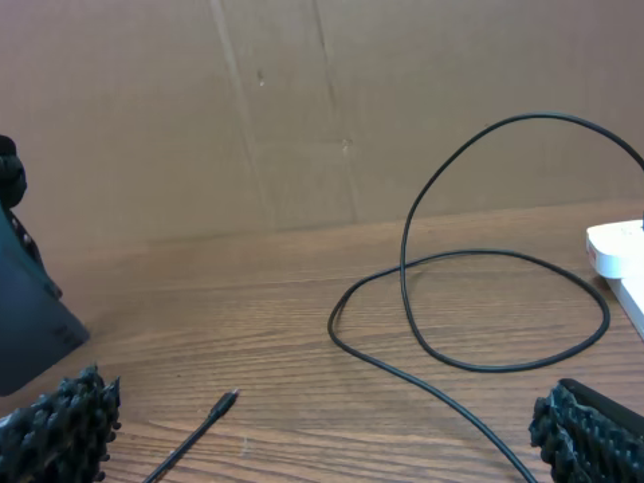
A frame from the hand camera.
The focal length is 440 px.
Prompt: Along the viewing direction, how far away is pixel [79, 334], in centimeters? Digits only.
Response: 36.3

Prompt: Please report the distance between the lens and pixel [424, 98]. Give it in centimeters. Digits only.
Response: 55.7

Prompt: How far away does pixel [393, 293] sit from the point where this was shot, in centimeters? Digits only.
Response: 46.6

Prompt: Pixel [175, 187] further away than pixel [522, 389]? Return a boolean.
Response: True

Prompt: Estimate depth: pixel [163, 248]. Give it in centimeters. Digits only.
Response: 74.0

